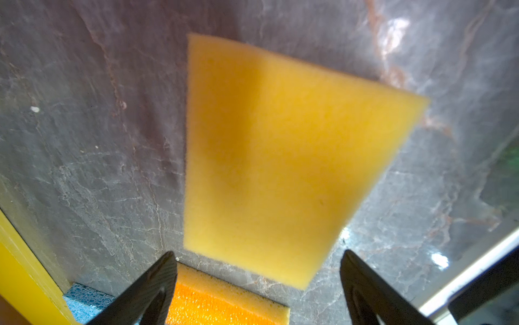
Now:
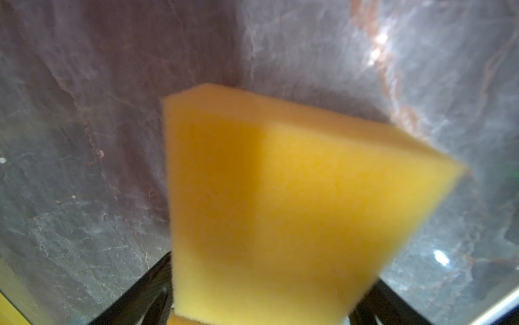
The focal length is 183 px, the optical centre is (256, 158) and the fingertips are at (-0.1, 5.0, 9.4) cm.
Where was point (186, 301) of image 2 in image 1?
[194, 235]
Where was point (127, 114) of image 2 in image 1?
[150, 67]
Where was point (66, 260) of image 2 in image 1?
[85, 210]
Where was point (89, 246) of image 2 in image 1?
[107, 197]
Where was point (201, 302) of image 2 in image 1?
[207, 235]
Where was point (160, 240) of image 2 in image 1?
[170, 192]
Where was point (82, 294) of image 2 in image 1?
[97, 245]
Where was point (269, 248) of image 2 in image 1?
[267, 179]
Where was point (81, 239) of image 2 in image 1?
[100, 190]
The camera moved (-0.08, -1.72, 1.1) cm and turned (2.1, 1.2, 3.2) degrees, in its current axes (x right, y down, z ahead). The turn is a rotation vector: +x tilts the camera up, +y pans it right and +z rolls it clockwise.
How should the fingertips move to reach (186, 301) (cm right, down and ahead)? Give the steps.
Same point in image 1: (194, 235)
Lens distortion: small
Corrected for the turn = (194, 235) rotated by (-2.1, -1.2, -3.2) degrees = (193, 247)
Shift in y = 247 - 301 = -54 px
Pixels from centre = 247 - 158 = 89 px
Depth = (focal length * move down - pixels from centre * move ahead) / shift = (183 * (-1.72) - 89 * 1.1) / (-54) = (-314.76 - 97.9) / (-54) = -412.66 / (-54) = 7.6 cm
Right of the camera: about -2.9 cm
Down from the camera: about 5.6 cm
Offset = (right, down, depth) - fingertips = (-2.9, 5.6, 7.6) - (-0.1, 5.0, 9.4) = (-2.8, 0.6, -1.8) cm
Would the fingertips close on that exact spot? maybe
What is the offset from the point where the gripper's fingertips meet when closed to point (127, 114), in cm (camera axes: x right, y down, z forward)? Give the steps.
Same point in image 1: (150, 67)
Lens distortion: small, but non-square pixels can throw off triangulation
Depth: about 7.8 cm
Right of the camera: about -5.4 cm
Down from the camera: about -1.7 cm
Offset = (right, down, depth) - fingertips = (-5.4, -1.7, 7.8) - (-0.1, 5.0, 9.4) = (-5.3, -6.7, -1.6) cm
Would the fingertips close on that exact spot? no
